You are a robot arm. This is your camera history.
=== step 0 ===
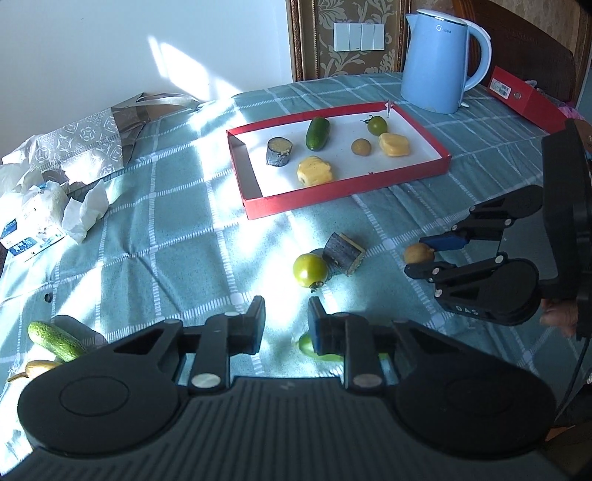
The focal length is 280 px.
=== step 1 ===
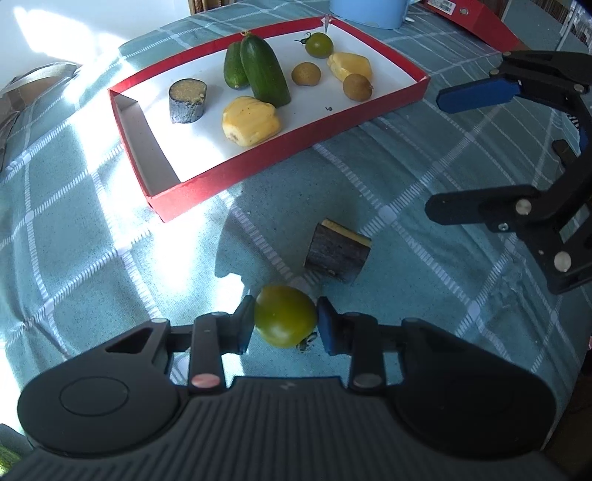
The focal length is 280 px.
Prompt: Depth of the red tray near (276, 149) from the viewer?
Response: 20.1 centimetres, roughly.

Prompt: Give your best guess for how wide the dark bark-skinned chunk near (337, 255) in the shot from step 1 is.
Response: Best guess: 3.4 centimetres.

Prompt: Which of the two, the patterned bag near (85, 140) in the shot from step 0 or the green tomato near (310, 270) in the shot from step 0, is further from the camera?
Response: Looks like the patterned bag.

